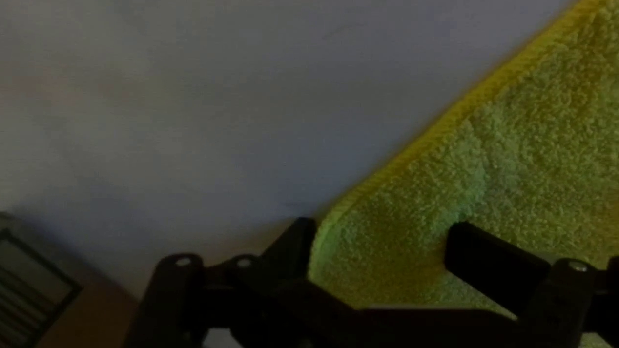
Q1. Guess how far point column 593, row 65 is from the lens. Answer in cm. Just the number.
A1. 12

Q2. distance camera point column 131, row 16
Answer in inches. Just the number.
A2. 5

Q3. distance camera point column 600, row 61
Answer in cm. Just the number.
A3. 12

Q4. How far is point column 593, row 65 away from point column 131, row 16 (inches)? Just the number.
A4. 6

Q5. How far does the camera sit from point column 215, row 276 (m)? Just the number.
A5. 0.11

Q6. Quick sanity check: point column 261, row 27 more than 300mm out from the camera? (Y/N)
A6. N

